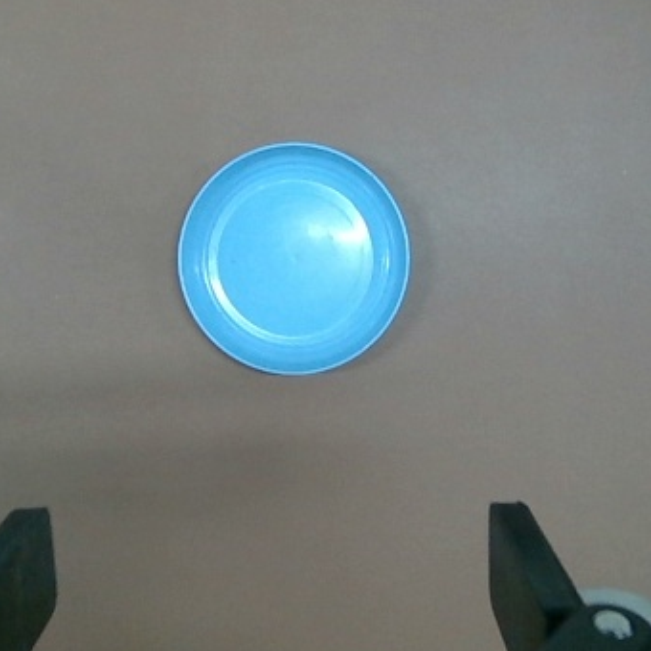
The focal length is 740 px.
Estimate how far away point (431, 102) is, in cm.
64.9
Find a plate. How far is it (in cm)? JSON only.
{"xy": [291, 236], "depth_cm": 64.5}
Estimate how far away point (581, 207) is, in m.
0.640
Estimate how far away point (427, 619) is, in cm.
63.6
